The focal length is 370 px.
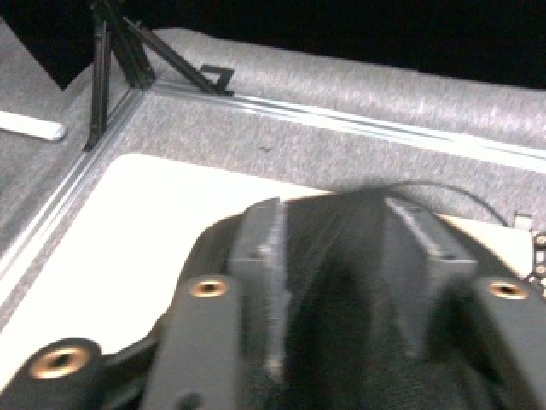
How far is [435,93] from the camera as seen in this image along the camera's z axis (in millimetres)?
1398

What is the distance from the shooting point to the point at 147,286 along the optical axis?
39.9 cm

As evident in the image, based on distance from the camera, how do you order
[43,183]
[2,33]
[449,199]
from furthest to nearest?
[2,33], [43,183], [449,199]

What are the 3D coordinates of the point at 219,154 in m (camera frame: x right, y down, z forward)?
(-0.187, -0.178, 1.334)

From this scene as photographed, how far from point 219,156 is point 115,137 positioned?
16.20 inches

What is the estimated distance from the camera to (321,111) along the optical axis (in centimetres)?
139.6

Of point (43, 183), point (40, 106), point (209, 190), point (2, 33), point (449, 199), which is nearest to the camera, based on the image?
point (209, 190)

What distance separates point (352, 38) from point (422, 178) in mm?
571

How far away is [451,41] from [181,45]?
111.8cm

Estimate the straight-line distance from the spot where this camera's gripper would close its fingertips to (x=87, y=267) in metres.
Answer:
0.379

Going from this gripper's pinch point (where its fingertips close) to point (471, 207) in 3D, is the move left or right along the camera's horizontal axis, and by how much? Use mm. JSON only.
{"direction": "right", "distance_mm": 614}

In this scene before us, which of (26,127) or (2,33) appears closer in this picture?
(26,127)

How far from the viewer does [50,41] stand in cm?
127.6

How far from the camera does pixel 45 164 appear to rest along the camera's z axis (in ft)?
4.576

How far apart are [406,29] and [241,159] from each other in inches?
28.23

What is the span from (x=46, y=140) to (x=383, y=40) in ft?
4.247

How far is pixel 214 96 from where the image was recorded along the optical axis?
1.488 meters

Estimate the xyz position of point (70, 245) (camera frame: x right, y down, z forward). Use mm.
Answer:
(-226, 45, 433)

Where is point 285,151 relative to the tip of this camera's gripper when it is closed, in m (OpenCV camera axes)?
(0.029, -0.198, 1.201)

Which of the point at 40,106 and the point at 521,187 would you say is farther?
the point at 40,106

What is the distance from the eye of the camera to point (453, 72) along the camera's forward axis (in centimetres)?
129.6

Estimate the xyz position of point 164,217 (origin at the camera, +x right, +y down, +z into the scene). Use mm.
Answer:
(-125, 15, 444)

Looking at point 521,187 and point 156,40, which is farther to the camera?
point 156,40

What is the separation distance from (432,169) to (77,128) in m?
1.327

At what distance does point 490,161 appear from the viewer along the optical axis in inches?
47.74

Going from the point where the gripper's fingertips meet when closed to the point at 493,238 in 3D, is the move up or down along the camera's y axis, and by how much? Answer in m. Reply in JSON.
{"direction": "down", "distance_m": 0.029}

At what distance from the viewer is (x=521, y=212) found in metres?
1.102
